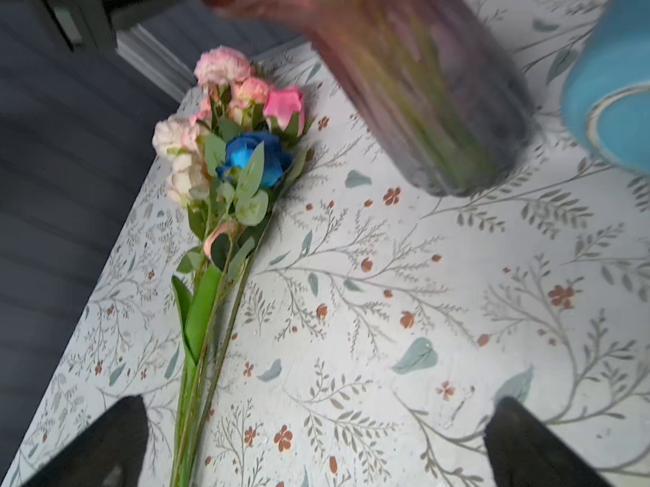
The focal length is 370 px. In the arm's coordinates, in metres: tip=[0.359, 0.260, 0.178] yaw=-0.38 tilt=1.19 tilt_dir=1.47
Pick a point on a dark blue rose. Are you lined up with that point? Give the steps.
Dark blue rose: pixel (239, 148)
Going straight down, the gripper lands at: (496, 466)
Offset right in the picture ≈ -0.155 m
Offset up in the picture ≈ 0.246 m
Picture right, in the arm's axes = (cos(yaw), sin(yaw)) = (cos(-0.38), sin(-0.38)) = (0.929, -0.371)
Picture up, in the arm's axes = (-sin(yaw), cos(yaw)) = (0.371, 0.929)
Move = offset right · picture right + offset up · picture up = -0.155 · (0.929, -0.371) + 0.246 · (0.371, 0.929) = (-0.053, 0.286) m
Target = tip + move = (0.359, 0.260) + (-0.053, 0.286) = (0.306, 0.546) m
Length of the move = √((-0.053)² + 0.286²) = 0.291 m
Lined up (within 0.02 m)? 0.291 ≥ 0.02, so no
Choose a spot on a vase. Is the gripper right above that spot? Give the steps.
Vase: pixel (431, 81)
Going straight down, the gripper lands at: (496, 466)
Offset right in the picture ≈ 0.038 m (measured parallel to the ground, though from here the point appears left of the landing spot)
Offset up in the picture ≈ 0.155 m
Picture right, in the arm's axes = (cos(yaw), sin(yaw)) = (cos(-0.38), sin(-0.38)) = (0.929, -0.371)
Picture up, in the arm's axes = (-sin(yaw), cos(yaw)) = (0.371, 0.929)
Move = offset right · picture right + offset up · picture up = 0.038 · (0.929, -0.371) + 0.155 · (0.371, 0.929) = (0.093, 0.130) m
Target = tip + move = (0.359, 0.260) + (0.093, 0.130) = (0.452, 0.390) m
Length of the move = √(0.093² + 0.130²) = 0.160 m
Lined up (within 0.02 m)? 0.160 ≥ 0.02, so no
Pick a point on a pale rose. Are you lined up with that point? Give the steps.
Pale rose: pixel (221, 67)
Going straight down, the gripper lands at: (496, 466)
Offset right in the picture ≈ -0.184 m
Offset up in the picture ≈ 0.367 m
Picture right, in the arm's axes = (cos(yaw), sin(yaw)) = (cos(-0.38), sin(-0.38)) = (0.929, -0.371)
Picture up, in the arm's axes = (-sin(yaw), cos(yaw)) = (0.371, 0.929)
Move = offset right · picture right + offset up · picture up = -0.184 · (0.929, -0.371) + 0.367 · (0.371, 0.929) = (-0.035, 0.409) m
Target = tip + move = (0.359, 0.260) + (-0.035, 0.409) = (0.324, 0.669) m
Length of the move = √((-0.035)² + 0.409²) = 0.410 m
Lined up (within 0.02 m)? 0.410 ≥ 0.02, so no
